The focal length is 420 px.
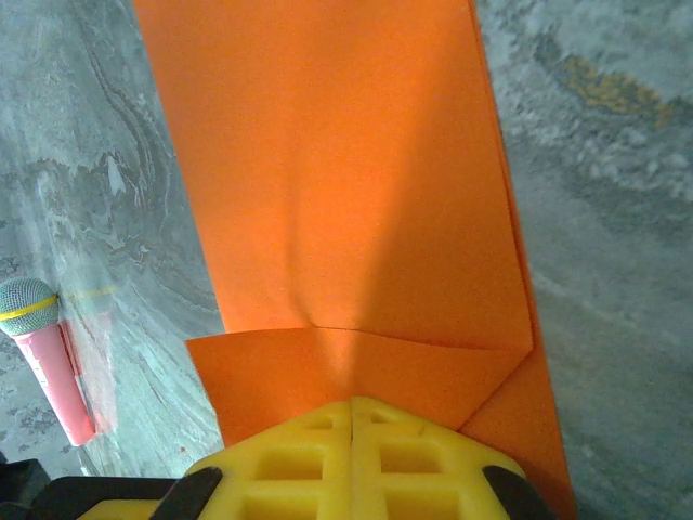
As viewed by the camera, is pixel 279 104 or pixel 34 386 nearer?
pixel 279 104

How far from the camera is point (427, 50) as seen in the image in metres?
0.062

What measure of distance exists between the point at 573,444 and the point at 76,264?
33.7 centimetres

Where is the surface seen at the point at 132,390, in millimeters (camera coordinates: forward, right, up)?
(262, -135, -81)

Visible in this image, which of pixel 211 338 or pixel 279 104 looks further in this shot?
pixel 211 338

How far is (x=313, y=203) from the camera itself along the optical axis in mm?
90

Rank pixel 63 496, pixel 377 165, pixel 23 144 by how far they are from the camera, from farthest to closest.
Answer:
pixel 23 144 > pixel 63 496 > pixel 377 165

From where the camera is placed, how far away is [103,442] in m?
0.416

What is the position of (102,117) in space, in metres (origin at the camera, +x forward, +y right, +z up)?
(0.182, -0.107, 0.062)

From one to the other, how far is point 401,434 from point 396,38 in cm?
6.6

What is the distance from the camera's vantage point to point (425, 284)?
0.073 m

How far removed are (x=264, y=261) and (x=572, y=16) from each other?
8.3 centimetres

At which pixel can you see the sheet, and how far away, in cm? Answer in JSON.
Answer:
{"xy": [335, 194], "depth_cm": 8.5}

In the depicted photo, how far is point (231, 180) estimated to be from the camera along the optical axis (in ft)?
0.372

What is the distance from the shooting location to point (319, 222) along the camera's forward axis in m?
0.090

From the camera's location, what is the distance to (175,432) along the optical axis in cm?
21.3

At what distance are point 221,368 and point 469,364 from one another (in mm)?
74

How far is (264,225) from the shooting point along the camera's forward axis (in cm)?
10.6
